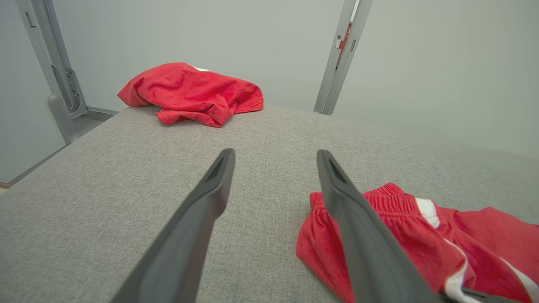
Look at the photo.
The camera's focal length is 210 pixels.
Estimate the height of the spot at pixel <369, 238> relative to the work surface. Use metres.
0.133
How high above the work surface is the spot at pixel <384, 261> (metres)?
0.133
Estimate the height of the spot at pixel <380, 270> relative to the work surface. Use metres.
0.132
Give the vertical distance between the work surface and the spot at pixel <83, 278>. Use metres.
0.000
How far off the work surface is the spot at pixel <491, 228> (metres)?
0.035
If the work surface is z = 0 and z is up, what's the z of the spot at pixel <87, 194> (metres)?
0.000
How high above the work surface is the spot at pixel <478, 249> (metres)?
0.043
